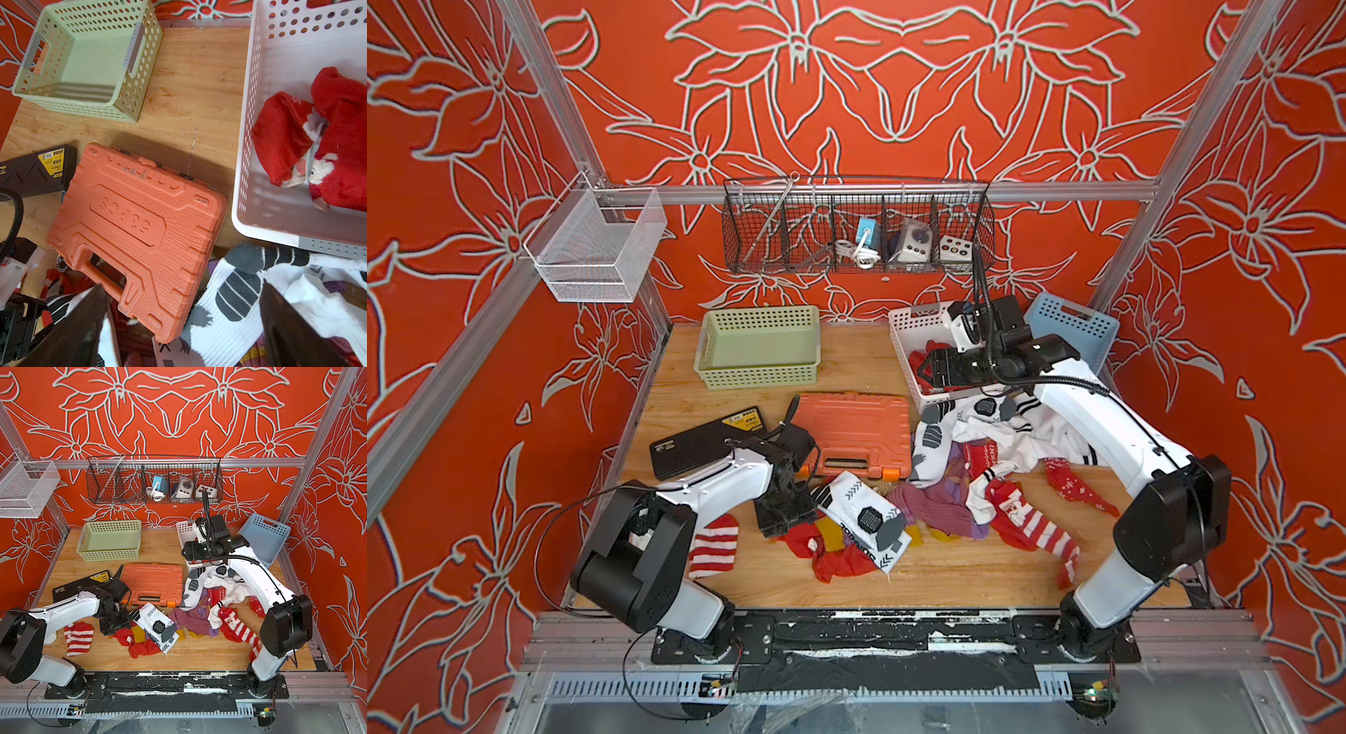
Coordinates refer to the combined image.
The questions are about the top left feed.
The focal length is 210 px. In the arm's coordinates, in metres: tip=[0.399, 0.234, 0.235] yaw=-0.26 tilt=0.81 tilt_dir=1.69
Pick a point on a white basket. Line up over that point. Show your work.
White basket: pixel (242, 159)
Going straight down, the gripper lands at: (234, 264)
Offset right in the image ~ 0.020 m
Offset up in the image ~ 0.110 m
Image right, in the arm's axes = (cos(yaw), sin(yaw)) = (cos(-0.26), sin(-0.26)) = (0.966, -0.257)
Image up, in the arm's axes = (-sin(yaw), cos(yaw)) = (0.257, 0.966)
Move = offset right * image right + offset up * image up = 0.020 * (0.966, -0.257) + 0.110 * (0.257, 0.966) = (0.048, 0.101) m
Target = tip + move = (0.399, 0.234) + (0.048, 0.101) = (0.447, 0.335) m
Length of the move = sqrt(0.048**2 + 0.101**2) = 0.112 m
Lined up before the move (within 0.02 m)? 0.112 >= 0.02, so no
